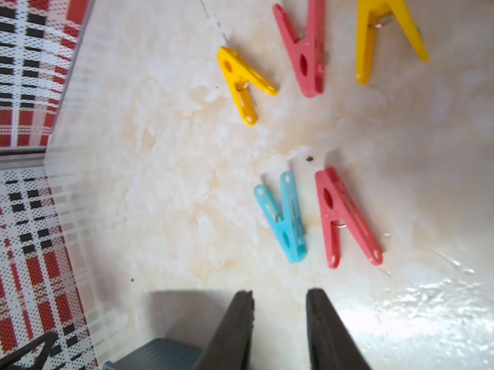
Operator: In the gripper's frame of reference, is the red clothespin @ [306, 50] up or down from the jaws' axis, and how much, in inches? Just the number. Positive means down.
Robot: -3.4
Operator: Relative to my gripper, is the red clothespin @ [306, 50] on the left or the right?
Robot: right
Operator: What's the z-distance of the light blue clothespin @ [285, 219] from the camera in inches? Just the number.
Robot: 6.2
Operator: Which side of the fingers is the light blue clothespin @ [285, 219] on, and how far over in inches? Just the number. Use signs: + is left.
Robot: -0.2
